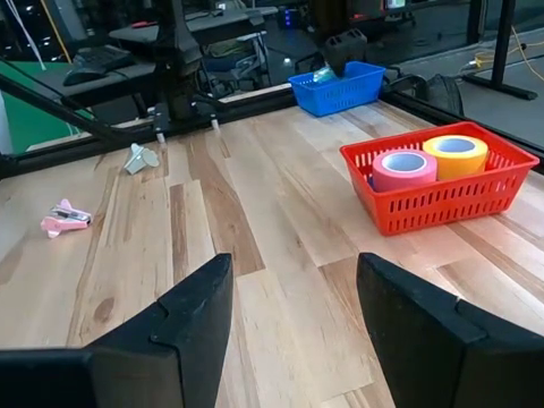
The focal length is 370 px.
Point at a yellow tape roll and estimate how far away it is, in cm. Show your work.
Position in the image: (456, 154)
Opposite edges: (436, 159), (488, 149)
Apparent size = sqrt((488 - 436)^2 + (159 - 149)^2) = 53 px
Physical size ≈ 4.9 cm
Depth = focal length * physical size / apparent size = 370 * 4.9 / 53 = 34.2 cm
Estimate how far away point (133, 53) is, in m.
1.167
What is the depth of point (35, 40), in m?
3.106
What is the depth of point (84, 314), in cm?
33.7
